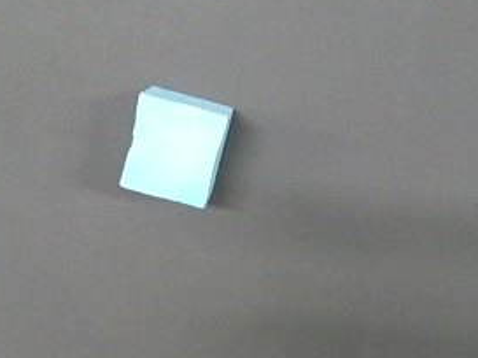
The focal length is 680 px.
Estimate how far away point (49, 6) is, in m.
0.462
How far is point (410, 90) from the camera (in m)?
0.468
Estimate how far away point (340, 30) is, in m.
0.457
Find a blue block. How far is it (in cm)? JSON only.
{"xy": [181, 128], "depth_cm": 42.2}
